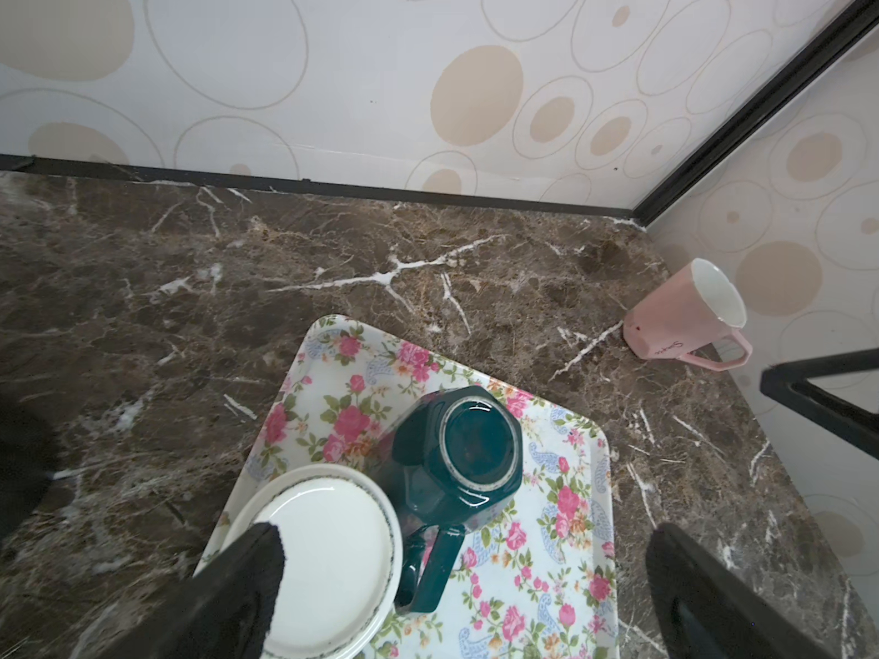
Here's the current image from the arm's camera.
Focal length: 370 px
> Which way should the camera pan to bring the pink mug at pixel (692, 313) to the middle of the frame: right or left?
Right
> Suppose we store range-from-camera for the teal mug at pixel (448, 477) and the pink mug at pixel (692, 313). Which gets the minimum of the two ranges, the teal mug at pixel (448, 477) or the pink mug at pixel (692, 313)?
The teal mug
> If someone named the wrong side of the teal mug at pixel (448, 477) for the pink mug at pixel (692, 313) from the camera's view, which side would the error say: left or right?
Left
